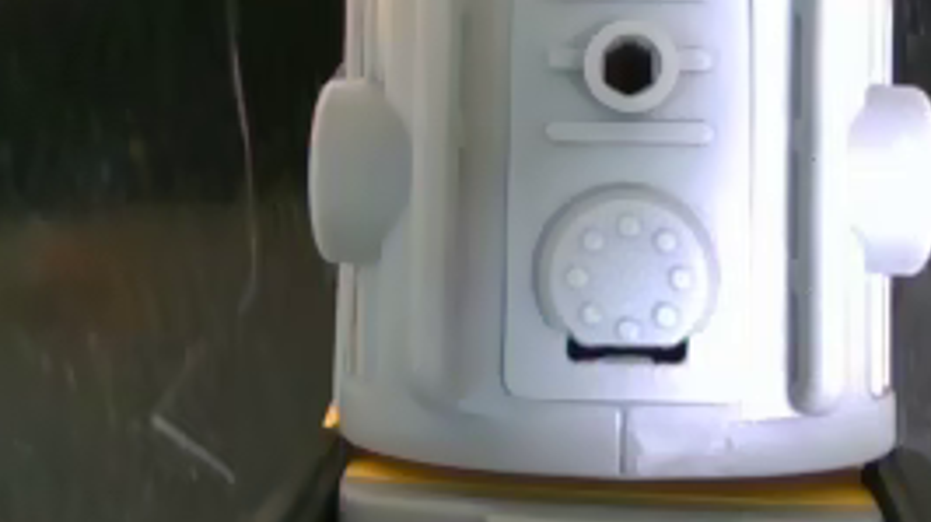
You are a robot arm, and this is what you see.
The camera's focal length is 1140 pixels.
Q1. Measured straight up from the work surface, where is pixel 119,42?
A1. 0.0 centimeters

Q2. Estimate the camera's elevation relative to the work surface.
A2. 23.8 centimeters

